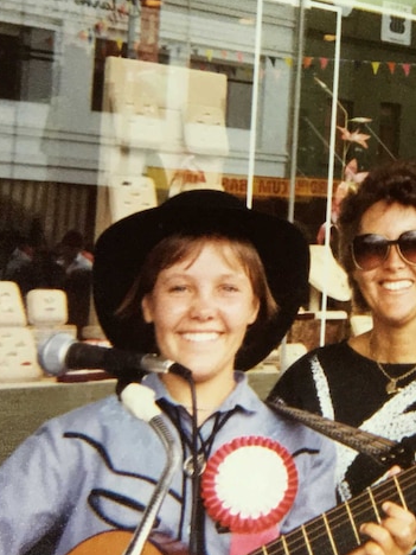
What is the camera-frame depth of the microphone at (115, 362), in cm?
251.6
